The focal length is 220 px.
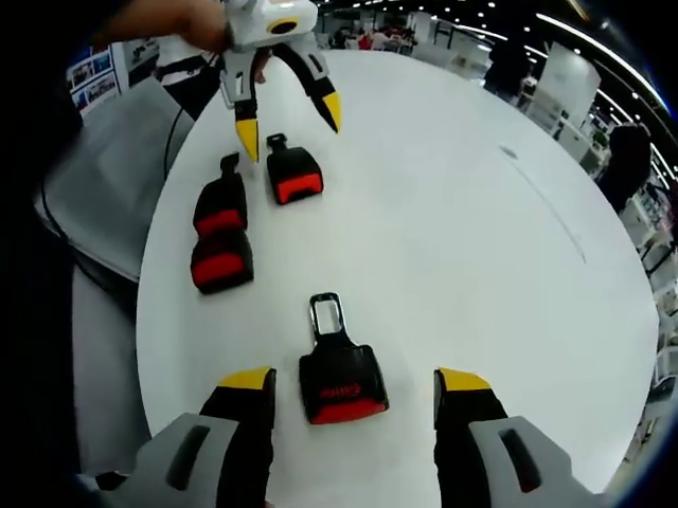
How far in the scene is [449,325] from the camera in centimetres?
16.0

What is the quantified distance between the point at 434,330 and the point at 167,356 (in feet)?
0.734

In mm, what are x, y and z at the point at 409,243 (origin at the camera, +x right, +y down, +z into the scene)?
(57, -16, 197)

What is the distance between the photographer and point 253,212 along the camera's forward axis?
0.691 feet

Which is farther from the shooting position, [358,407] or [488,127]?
[488,127]

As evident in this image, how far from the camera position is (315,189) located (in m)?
0.215

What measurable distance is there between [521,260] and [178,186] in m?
0.443

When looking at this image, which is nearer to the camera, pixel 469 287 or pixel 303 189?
pixel 469 287

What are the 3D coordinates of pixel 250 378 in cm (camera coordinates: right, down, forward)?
(-4.3, 5.3, 8.5)

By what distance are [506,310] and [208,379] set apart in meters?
0.260

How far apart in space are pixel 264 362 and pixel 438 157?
319mm

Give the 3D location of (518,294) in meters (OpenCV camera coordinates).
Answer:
(0.171, 0.033, 0.173)

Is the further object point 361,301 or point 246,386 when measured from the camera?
point 361,301

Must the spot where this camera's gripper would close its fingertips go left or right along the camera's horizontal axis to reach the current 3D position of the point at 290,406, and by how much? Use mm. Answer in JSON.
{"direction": "left", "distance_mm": 42}

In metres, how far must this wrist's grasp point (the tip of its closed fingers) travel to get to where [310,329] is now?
0.045

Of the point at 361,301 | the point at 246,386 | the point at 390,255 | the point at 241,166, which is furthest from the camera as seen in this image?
the point at 241,166

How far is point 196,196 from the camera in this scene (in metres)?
0.224

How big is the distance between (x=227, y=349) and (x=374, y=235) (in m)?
0.157

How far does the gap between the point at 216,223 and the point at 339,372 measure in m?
0.158

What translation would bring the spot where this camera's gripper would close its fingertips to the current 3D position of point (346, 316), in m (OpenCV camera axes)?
(-0.004, -0.021, 0.037)

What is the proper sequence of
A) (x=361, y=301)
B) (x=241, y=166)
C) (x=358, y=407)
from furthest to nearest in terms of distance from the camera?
(x=241, y=166) → (x=361, y=301) → (x=358, y=407)

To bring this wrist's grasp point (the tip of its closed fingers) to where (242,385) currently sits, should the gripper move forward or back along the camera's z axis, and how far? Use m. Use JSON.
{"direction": "back", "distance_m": 0.047}

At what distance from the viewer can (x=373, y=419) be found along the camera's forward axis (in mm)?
125

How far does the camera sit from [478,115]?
415 mm

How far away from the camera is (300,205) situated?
0.706 ft

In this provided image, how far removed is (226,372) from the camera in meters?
0.136

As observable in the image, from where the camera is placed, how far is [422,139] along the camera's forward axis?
29.9cm
